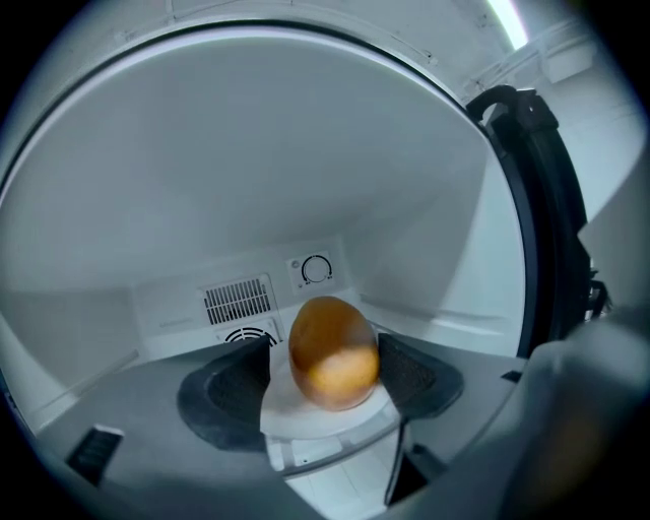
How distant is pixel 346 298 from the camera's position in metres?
0.232

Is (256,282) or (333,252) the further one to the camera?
(333,252)

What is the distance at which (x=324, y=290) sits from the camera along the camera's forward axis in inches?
8.96

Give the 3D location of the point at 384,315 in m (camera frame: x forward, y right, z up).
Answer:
(0.173, 0.072, -0.069)

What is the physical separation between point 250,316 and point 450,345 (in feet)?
0.747

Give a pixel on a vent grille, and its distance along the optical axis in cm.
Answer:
(237,299), 18.8 cm

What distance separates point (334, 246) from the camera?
238 mm

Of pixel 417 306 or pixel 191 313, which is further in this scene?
pixel 191 313

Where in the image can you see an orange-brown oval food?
(331, 351)

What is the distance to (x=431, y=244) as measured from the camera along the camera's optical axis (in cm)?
10.4

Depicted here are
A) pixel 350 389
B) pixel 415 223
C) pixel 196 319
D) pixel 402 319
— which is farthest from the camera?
pixel 196 319

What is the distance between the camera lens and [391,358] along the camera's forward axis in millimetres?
69

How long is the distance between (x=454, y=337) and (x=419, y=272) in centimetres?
6.2

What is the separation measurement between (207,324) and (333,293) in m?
0.188

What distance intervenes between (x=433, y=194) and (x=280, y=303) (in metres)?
0.210

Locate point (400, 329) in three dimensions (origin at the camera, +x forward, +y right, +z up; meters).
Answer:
(0.149, 0.082, -0.078)

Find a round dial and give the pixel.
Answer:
(316, 269)

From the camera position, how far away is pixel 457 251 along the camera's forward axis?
86mm

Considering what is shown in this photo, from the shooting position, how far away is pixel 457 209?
79mm

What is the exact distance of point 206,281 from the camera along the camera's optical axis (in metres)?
0.177
